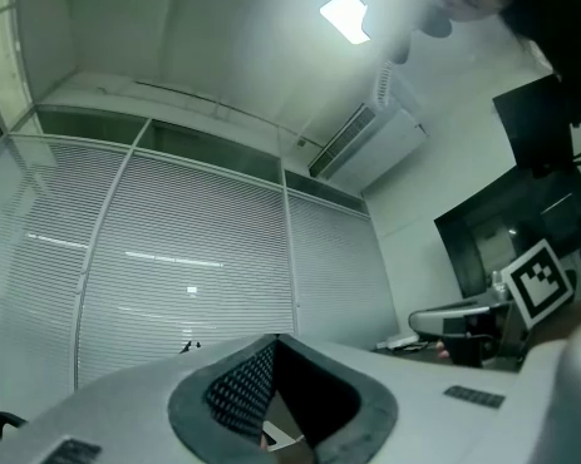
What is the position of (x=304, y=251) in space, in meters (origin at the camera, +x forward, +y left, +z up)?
(1.557, -0.115, -0.161)

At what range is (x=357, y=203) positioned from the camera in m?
2.420

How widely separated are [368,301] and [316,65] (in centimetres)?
248.6

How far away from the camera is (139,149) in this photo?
1121mm

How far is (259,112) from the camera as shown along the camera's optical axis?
212.6 cm

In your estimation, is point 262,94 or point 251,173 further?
point 262,94

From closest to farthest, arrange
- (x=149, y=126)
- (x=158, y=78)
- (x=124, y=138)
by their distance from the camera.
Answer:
(x=124, y=138)
(x=149, y=126)
(x=158, y=78)

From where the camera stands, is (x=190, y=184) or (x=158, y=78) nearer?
(x=190, y=184)

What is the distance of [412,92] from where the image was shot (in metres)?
1.756

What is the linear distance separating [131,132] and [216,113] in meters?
0.895

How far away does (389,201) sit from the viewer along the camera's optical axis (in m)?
2.255

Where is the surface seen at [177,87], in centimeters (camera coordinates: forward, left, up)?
(163.2, 123.6, 166.3)

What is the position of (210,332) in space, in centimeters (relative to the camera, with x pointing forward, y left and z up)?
(91.9, 44.2, -56.5)

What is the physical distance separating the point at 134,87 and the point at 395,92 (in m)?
2.862

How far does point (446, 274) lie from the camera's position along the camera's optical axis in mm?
1528

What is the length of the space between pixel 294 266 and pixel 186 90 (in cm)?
223.2

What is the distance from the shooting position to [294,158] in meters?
2.106

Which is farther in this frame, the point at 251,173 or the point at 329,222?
the point at 329,222

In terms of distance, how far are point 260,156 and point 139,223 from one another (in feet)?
4.269

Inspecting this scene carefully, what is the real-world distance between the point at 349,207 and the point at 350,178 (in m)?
0.356

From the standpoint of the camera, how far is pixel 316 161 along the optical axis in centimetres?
210.7

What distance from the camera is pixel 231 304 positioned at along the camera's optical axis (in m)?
1.061

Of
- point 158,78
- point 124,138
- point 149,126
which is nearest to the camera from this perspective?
point 124,138
